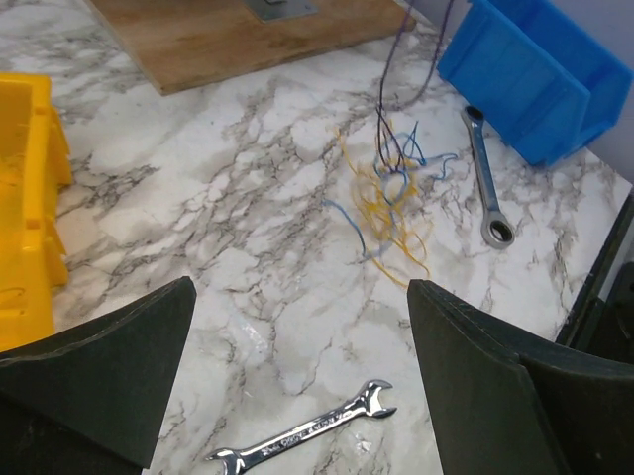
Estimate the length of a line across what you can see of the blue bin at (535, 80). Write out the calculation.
Actual size ≈ 24.6 cm
Opposite edges: (464, 19), (601, 133)
Size in pixels = √((601 - 464)² + (133 - 19)²) = 178 px
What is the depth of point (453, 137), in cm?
50.9
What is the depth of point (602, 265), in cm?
46.9
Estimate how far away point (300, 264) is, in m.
0.344
